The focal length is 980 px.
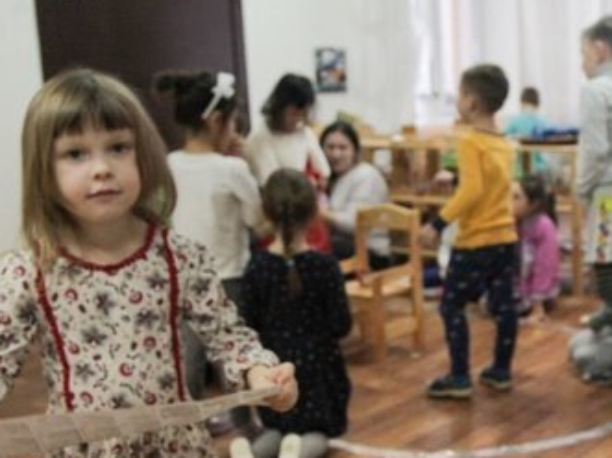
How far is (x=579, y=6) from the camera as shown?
26.0ft

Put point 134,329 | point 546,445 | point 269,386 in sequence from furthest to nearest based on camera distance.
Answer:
point 546,445, point 134,329, point 269,386

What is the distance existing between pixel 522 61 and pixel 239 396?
721 centimetres

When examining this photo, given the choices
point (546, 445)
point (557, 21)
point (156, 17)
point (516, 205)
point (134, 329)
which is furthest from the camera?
point (557, 21)

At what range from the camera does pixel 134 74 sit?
5.39m

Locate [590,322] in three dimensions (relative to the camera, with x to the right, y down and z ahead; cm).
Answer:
(107, 35, 359)

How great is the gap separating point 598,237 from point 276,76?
10.9ft

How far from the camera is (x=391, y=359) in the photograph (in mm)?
4009

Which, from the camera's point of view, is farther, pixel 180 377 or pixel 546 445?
pixel 546 445

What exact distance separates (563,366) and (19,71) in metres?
2.91

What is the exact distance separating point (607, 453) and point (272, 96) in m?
1.93

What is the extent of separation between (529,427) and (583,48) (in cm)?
127

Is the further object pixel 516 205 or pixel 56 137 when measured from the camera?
pixel 516 205

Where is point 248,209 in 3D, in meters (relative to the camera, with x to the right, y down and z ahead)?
(-0.17, -0.06, 3.12)

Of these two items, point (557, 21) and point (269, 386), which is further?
point (557, 21)

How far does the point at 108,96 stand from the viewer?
1.47m

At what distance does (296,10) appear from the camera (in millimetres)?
6243

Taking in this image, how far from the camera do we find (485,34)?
8.37 meters

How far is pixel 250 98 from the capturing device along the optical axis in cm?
601

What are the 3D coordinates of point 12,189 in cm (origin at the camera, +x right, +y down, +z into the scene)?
(-138, -18, 495)

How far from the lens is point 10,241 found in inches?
197

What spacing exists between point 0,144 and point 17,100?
0.74 ft

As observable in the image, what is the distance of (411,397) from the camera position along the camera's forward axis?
352 cm
